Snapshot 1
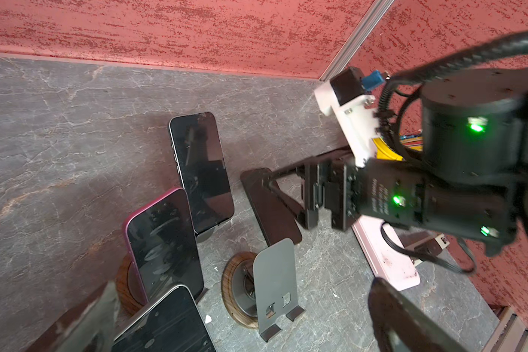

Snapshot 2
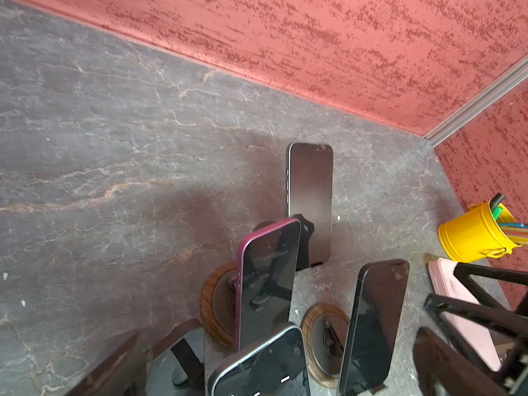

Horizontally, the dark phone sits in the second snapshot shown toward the right.
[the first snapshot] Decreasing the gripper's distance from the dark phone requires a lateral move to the left.
